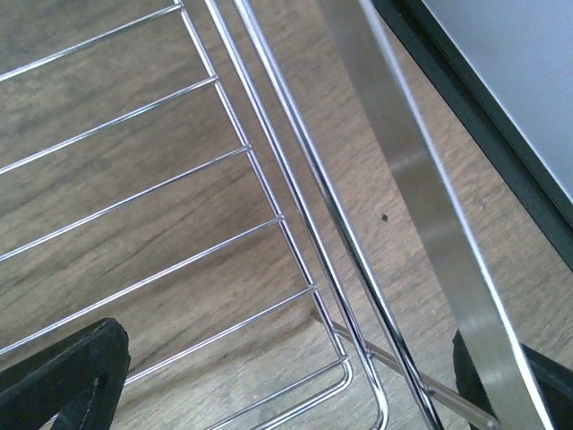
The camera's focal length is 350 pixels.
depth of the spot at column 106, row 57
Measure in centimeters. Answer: 15.4cm.
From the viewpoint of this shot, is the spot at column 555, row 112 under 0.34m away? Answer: Yes.
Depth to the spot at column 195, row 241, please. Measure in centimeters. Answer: 15.9cm.
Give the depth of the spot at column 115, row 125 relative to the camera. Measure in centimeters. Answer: 15.5cm.
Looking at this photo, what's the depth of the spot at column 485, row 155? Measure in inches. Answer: 6.8in.
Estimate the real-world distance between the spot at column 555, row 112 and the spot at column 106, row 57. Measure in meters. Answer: 0.240m.
